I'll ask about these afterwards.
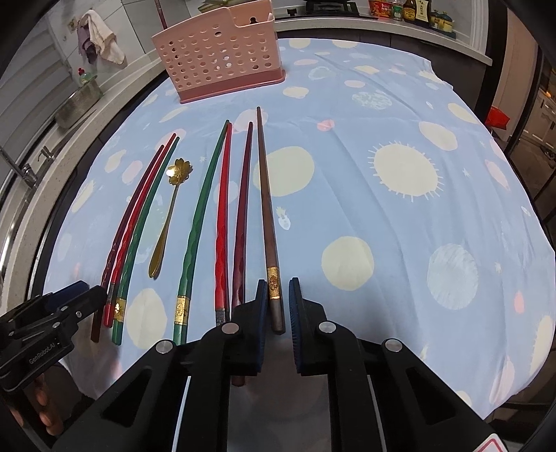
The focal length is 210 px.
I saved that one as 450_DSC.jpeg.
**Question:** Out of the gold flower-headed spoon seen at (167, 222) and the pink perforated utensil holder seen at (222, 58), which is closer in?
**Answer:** The gold flower-headed spoon.

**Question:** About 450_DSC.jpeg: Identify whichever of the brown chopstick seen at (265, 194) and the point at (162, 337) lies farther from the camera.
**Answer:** Looks like the brown chopstick seen at (265, 194).

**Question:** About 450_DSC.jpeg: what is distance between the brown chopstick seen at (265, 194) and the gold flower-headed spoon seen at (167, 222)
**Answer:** Approximately 0.089m.

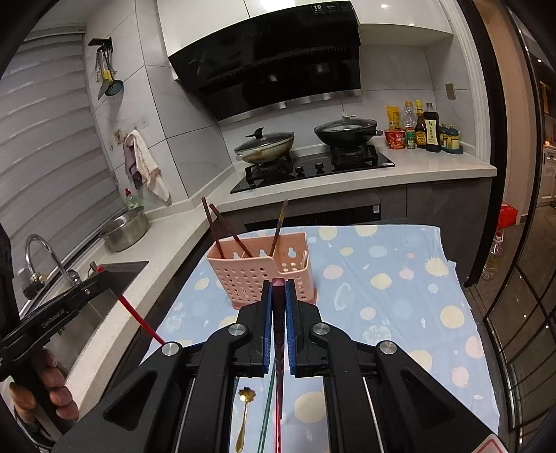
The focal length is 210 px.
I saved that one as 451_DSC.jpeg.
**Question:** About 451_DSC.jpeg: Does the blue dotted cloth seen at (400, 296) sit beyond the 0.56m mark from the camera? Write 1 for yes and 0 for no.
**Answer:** 0

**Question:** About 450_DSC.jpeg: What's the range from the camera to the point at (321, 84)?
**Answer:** 0.242m.

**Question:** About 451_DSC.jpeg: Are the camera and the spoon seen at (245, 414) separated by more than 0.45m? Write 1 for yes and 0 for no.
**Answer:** 0

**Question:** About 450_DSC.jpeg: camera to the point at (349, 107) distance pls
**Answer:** Around 0.204m.

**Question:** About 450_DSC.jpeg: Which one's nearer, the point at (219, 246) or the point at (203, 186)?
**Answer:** The point at (219, 246), it seems.

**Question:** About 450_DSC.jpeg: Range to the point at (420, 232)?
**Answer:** 0.126m from the camera.

